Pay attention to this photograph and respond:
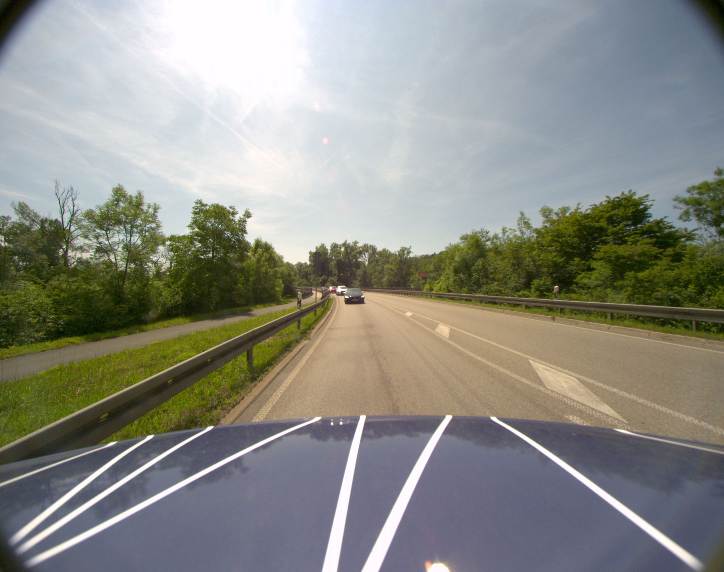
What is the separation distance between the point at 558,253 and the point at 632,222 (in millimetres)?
4434

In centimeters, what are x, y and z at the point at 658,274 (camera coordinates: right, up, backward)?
(1055, 52, -908)

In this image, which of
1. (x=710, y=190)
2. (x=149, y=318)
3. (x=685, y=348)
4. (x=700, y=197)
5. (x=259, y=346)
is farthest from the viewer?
(x=700, y=197)

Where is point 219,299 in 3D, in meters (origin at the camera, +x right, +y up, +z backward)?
(-9.05, -0.69, -15.99)

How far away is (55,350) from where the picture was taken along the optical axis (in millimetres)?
7383

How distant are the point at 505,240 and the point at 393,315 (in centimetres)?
1522

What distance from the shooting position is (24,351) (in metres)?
7.16

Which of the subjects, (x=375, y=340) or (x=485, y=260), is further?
(x=485, y=260)

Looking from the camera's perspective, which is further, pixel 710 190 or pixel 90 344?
pixel 710 190

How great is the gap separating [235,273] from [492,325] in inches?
571

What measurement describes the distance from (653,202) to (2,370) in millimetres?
25027

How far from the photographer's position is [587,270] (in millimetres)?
13618

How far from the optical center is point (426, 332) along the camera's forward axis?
897 centimetres

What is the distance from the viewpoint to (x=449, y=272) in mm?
26050

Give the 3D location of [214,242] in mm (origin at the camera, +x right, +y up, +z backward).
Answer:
(-8711, 2695, -14900)

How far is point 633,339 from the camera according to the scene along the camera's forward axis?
6.93 m

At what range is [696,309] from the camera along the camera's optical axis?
793 cm

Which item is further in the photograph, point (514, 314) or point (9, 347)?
point (514, 314)

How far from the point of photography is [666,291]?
8.82 metres

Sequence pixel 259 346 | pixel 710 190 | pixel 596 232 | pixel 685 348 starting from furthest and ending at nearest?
pixel 710 190
pixel 596 232
pixel 685 348
pixel 259 346

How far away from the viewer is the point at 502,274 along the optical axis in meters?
18.3

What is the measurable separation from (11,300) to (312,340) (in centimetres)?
1200

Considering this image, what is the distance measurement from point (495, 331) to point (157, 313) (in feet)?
48.0
